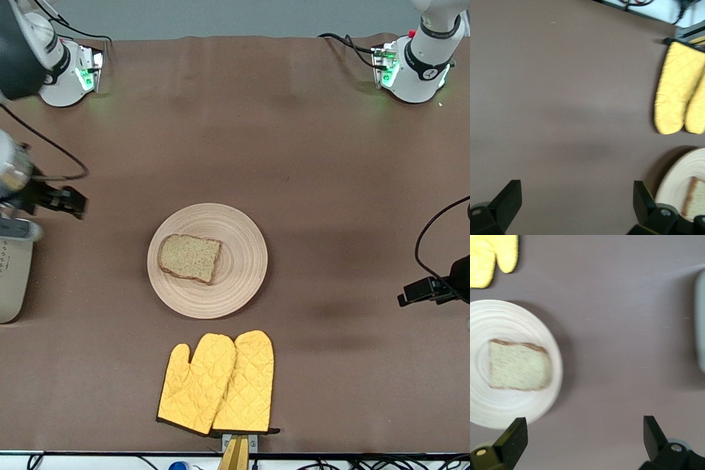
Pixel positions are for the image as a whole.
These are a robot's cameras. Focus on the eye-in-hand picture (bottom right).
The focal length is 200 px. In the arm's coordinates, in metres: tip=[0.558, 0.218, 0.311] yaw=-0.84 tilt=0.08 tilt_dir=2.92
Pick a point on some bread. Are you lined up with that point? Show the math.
Bread: at (518, 364)
Going straight down, the gripper lands at: (600, 352)
Gap right in the picture: about -0.192 m
Gap up in the picture: about -0.024 m
Picture right, in the arm's axes = (cos(yaw), sin(yaw)) = (cos(-0.84), sin(-0.84)) = (0.667, -0.745)
Picture up, in the arm's axes = (-sin(yaw), cos(yaw)) = (0.745, 0.667)
Move = gap right * picture right + gap up * picture up = -0.192 * (0.667, -0.745) + (-0.024) * (0.745, 0.667) = (-0.146, 0.127) m
New position = tip + move = (0.558, 0.218) + (-0.146, 0.127) = (0.412, 0.345) m
Length of the move = sqrt((-0.146)^2 + 0.127^2) = 0.194 m
Lined up (within 0.02 m)? 0.194 >= 0.02, so no
